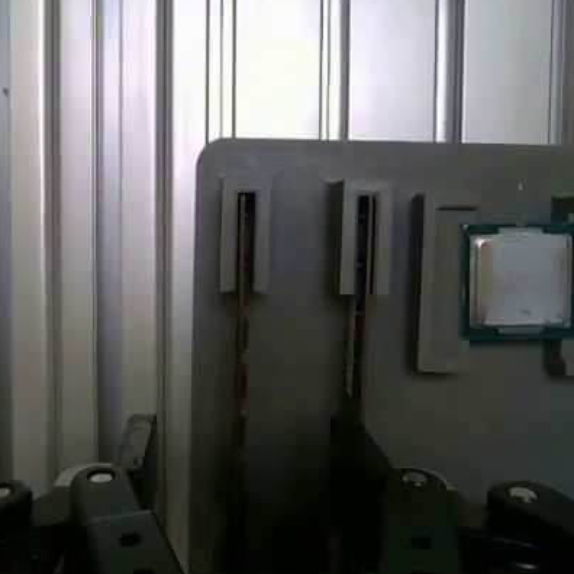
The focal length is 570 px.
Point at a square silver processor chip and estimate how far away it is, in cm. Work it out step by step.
Pixel: (519, 284)
Opposite edges: (521, 228), (521, 331)
Apparent span = 331 - 228 = 103 px
Physical span ≈ 3.3 cm
Depth = focal length * physical span / apparent span = 570 * 3.3 / 103 = 18.3 cm
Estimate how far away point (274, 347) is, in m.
0.193
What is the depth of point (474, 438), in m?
0.193
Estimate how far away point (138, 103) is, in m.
0.199
